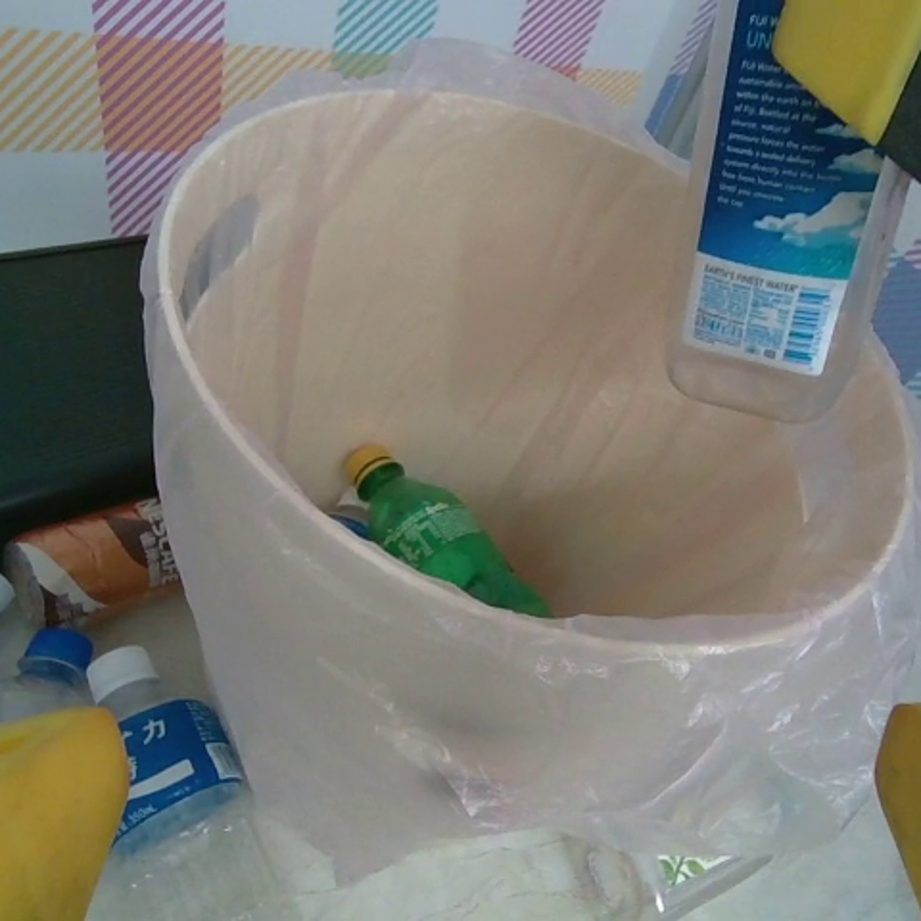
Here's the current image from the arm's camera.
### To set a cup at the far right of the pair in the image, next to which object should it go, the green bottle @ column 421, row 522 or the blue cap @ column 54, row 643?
the green bottle

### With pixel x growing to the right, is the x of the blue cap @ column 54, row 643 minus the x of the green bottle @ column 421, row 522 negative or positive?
negative

